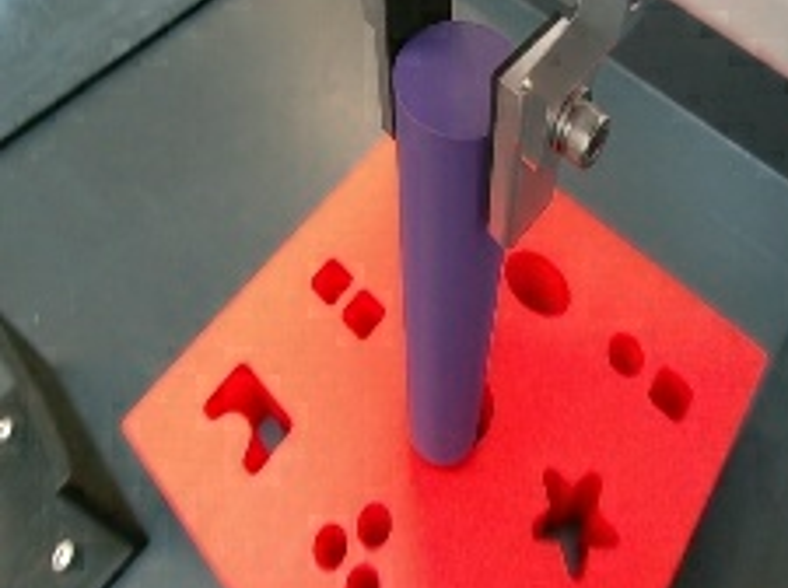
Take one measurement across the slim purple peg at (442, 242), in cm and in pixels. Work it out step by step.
Physical size ≈ 14.9 cm
Edges: (432, 460), (453, 23)
Apparent size = √((453 − 432)² + (460 − 23)²) = 438 px
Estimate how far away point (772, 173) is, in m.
0.389
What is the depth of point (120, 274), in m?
0.367
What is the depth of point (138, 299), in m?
0.359
